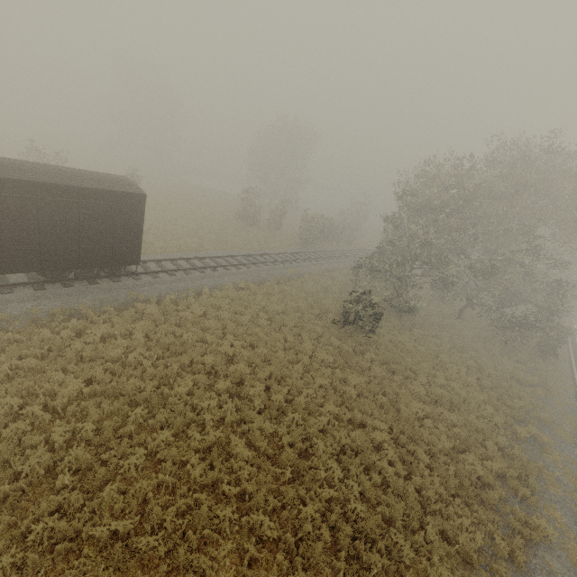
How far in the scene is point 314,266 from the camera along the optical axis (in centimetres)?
2789

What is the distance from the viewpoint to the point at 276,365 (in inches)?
525

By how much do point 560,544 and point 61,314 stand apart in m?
20.1

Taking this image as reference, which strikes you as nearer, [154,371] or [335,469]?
[335,469]

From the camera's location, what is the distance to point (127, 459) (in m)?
7.93

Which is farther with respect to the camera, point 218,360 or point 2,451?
point 218,360

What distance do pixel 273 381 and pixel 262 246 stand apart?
1828 centimetres

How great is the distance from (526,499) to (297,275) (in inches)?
726

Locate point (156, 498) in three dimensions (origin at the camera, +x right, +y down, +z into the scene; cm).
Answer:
(-329, 522, 718)

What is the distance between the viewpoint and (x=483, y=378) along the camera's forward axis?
17.8 m

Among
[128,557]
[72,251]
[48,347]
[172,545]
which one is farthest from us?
[72,251]

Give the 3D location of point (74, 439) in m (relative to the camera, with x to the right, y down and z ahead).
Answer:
(-6.12, 4.31, 8.24)

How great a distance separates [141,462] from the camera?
25.7 ft

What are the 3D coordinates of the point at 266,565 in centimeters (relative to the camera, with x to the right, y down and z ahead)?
(-53, 668, 695)

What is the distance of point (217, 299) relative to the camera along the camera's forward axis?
56.4 ft

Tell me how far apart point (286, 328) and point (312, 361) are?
2.58 meters

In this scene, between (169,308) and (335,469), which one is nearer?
(335,469)

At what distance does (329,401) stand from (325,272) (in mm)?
17021

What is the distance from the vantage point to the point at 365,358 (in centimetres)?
1608

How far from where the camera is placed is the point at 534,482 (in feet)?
35.8

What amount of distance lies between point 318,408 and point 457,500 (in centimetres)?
543

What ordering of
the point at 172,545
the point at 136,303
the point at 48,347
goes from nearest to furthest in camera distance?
the point at 172,545 → the point at 48,347 → the point at 136,303
